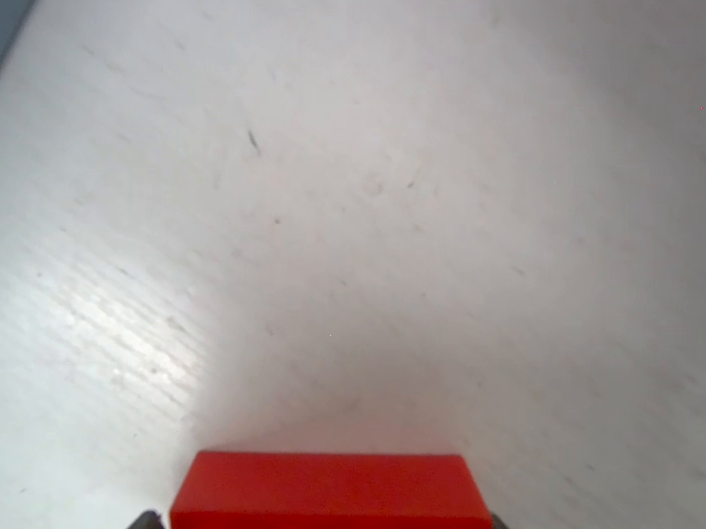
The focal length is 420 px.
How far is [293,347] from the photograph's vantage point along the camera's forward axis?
3.68 inches

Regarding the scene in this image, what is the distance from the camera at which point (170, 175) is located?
0.278 feet

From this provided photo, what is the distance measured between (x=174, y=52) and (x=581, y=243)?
0.090m

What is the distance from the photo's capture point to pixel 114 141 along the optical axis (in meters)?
0.082

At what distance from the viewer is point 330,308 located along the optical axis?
0.092 meters

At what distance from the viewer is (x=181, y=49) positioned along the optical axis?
8.1cm

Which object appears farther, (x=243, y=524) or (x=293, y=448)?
(x=293, y=448)

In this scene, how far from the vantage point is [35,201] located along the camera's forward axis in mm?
83

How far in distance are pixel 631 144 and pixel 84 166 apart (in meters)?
0.110

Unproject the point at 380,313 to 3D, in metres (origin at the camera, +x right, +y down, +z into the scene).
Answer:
(0.006, 0.010, 0.093)

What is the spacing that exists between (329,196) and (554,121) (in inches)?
1.81

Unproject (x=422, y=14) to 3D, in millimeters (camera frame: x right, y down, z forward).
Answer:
(13, -43, 84)

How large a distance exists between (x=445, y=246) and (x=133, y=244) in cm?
6.7

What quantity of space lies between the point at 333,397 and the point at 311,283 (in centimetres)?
2.6

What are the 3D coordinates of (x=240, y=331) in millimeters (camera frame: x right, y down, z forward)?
(-26, 14, 92)

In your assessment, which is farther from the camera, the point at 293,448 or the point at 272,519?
the point at 293,448

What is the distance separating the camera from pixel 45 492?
0.095 m

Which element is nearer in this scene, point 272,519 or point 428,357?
point 272,519

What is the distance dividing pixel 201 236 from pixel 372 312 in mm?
40

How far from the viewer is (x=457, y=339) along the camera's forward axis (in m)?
0.096

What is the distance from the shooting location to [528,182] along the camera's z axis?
91mm
